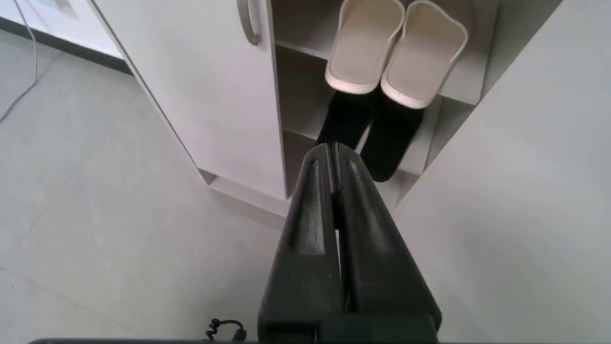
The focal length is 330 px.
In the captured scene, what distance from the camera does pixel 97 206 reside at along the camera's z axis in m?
1.075

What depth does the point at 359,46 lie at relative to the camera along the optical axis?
477 millimetres

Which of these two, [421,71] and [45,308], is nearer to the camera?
[421,71]

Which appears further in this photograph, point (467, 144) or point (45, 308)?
point (45, 308)

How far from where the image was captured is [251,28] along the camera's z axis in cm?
38.6

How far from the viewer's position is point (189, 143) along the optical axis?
2.625ft

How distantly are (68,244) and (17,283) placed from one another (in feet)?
0.572

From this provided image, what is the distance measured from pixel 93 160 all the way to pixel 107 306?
486 millimetres

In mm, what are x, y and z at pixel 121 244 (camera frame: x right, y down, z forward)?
(-581, 228, 1035)

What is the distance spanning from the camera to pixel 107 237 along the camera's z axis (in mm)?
1043

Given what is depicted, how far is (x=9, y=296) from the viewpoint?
994 millimetres

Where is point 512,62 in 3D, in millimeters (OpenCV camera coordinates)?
(211, -112, 332)

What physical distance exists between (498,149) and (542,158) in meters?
0.056

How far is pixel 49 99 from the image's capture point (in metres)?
1.215

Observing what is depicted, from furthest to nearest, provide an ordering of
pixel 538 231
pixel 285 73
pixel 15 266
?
pixel 15 266
pixel 285 73
pixel 538 231

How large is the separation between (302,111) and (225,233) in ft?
1.685

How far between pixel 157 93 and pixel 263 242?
563 millimetres

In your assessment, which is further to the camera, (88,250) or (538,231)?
(88,250)

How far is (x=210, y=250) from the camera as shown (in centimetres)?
102.1

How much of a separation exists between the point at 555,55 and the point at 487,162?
0.504 feet

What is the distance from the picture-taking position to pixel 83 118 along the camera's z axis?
118.4 centimetres

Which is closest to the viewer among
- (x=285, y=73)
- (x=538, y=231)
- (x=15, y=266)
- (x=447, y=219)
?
(x=538, y=231)

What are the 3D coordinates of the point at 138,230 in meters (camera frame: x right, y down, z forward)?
(-0.533, 0.186, 1.046)
